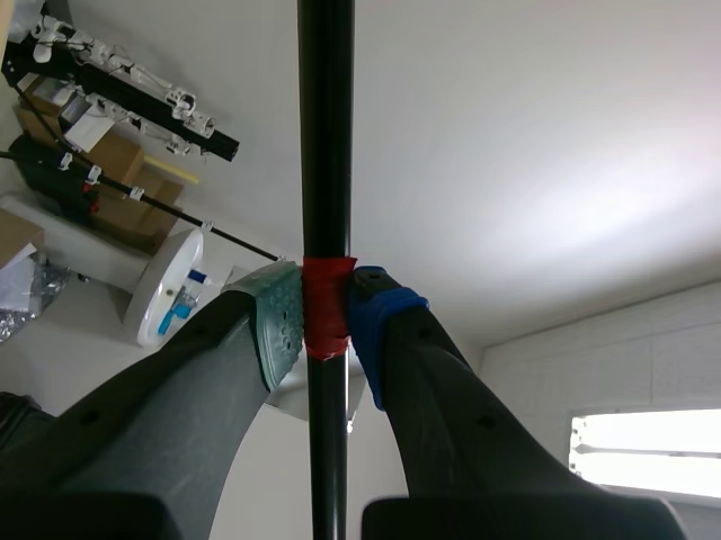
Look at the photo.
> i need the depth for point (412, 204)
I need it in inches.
~71.8 in
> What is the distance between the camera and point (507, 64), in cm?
~119.8 cm
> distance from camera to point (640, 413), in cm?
~169.2 cm
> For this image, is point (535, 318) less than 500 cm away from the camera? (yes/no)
yes
